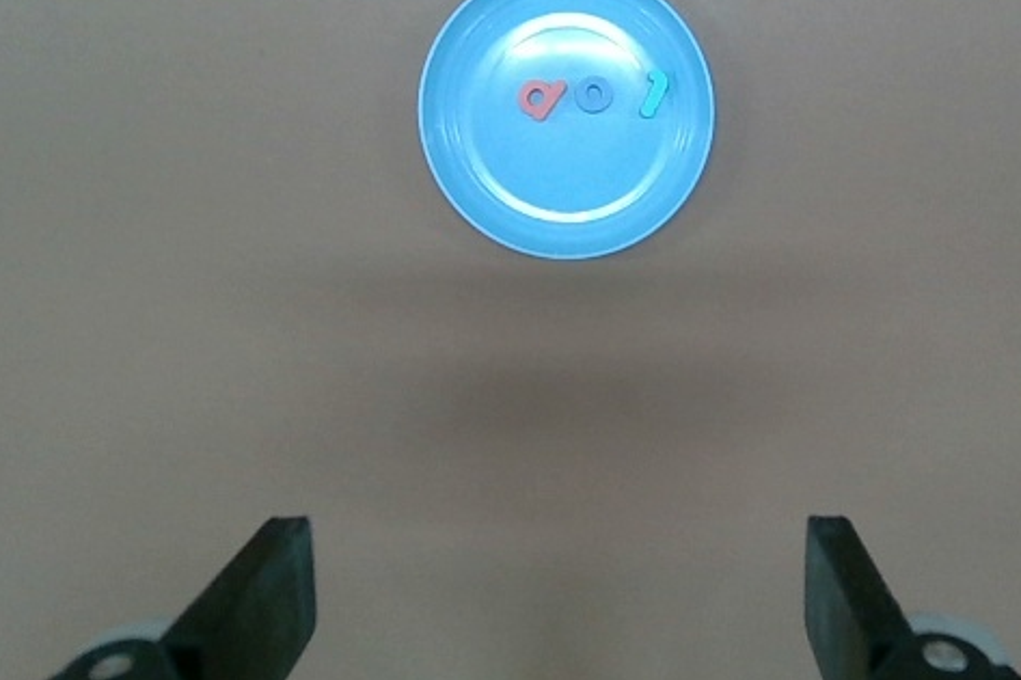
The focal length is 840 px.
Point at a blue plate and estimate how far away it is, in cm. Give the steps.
Location: (568, 91)
Endpoints: (419, 111), (713, 111)
Span in the image = 713 - 419 = 294 px
Real span: about 19.7 cm
Depth = focal length * real span / span in the image = 840 * 19.7 / 294 = 56.3 cm
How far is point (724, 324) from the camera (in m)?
0.610
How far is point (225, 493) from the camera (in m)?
0.621
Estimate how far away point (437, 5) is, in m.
0.570
